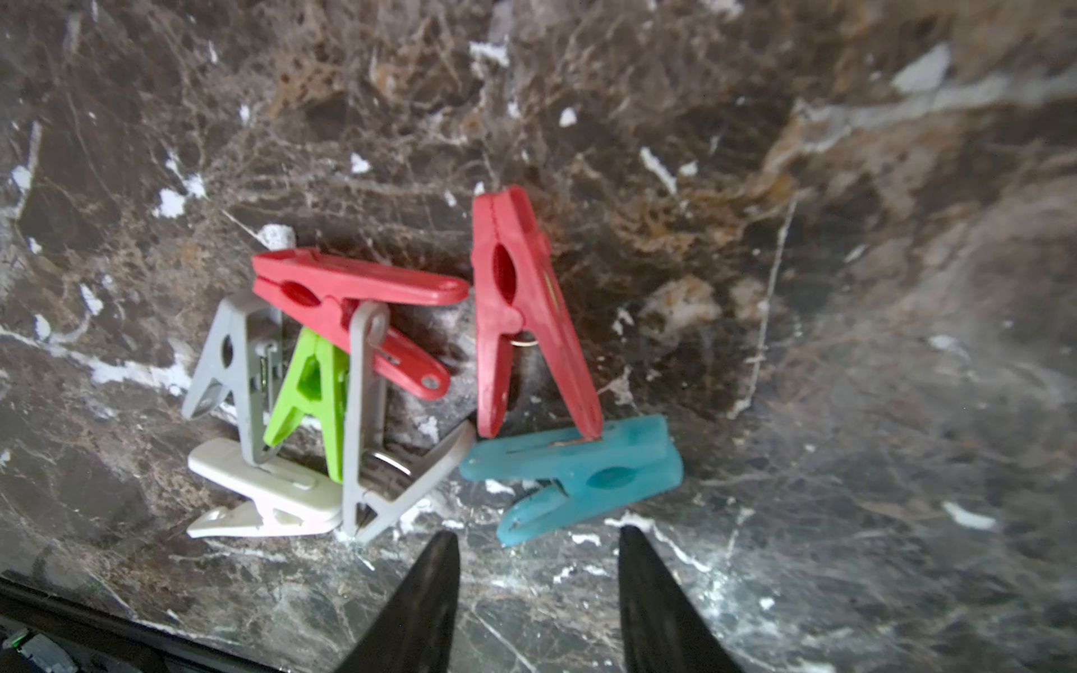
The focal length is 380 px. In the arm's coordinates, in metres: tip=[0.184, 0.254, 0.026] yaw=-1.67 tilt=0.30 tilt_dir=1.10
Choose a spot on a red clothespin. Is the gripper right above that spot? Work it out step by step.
Red clothespin: pixel (518, 290)
Where the gripper would land: (546, 528)
Error right in the picture ≈ -0.006 m
Error up in the picture ≈ 0.062 m
Picture right, in the arm's axes = (cos(yaw), sin(yaw)) = (cos(-1.67), sin(-1.67)) = (-0.099, -0.995)
Picture up, in the arm's axes = (-sin(yaw), cos(yaw)) = (0.995, -0.099)
Move = error right × picture right + error up × picture up = -0.006 × (-0.099, -0.995) + 0.062 × (0.995, -0.099) = (0.062, 0.000) m
Goal = tip + move = (0.184, 0.254) + (0.062, 0.000) = (0.246, 0.254) m
Length of the move = √(0.062² + 0.000²) = 0.062 m
Lined up (within 0.02 m)? 0.062 ≥ 0.02, so no
